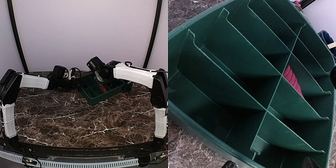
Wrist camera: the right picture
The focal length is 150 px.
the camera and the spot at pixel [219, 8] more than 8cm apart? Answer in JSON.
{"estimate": true}

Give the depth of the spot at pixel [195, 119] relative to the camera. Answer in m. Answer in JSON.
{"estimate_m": 0.173}

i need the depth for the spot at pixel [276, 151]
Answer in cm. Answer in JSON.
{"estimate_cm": 22.7}

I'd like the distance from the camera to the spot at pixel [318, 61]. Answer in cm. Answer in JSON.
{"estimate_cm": 33.3}

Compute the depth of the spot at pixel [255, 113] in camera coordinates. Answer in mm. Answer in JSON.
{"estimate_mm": 172}

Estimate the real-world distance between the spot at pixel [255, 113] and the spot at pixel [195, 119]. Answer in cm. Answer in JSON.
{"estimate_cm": 7.5}

